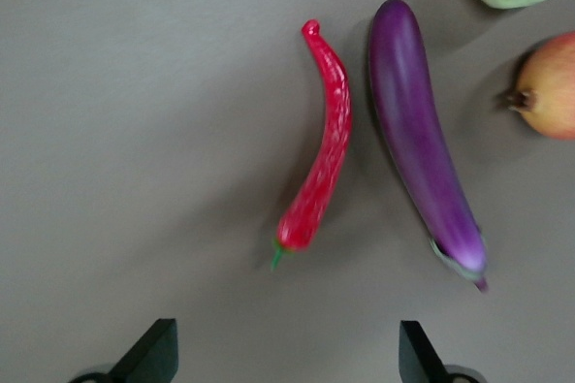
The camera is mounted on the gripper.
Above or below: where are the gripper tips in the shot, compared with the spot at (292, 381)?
above
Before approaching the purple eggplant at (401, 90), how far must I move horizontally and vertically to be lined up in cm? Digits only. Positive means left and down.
[-6.7, -11.6]
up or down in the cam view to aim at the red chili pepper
up
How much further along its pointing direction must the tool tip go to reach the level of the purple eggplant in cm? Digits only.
8.6
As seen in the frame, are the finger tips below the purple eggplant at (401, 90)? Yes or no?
yes
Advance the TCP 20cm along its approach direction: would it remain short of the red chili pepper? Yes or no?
no
